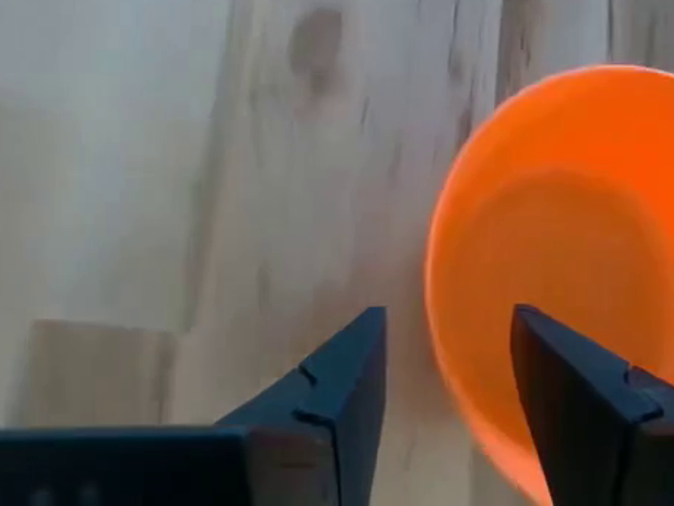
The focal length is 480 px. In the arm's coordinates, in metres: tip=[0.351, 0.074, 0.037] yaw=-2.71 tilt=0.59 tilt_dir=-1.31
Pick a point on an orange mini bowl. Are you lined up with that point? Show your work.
Orange mini bowl: at (629, 218)
Spot straight below the gripper: (427, 331)
Error right in the image ≈ 0.069 m
Error up in the image ≈ 0.038 m
Image right, in the arm's axes = (cos(yaw), sin(yaw)) = (cos(-2.71), sin(-2.71)) = (-0.908, -0.418)
Image up, in the arm's axes = (-sin(yaw), cos(yaw)) = (0.418, -0.908)
Move = error right × image right + error up × image up = 0.069 × (-0.908, -0.418) + 0.038 × (0.418, -0.908) = (-0.047, -0.063) m
Target = tip + move = (0.351, 0.074) + (-0.047, -0.063) = (0.304, 0.011) m
Distance to move = √((-0.047)² + (-0.063)²) = 0.079 m
Lined up (within 0.02 m)? 0.079 ≥ 0.02, so no
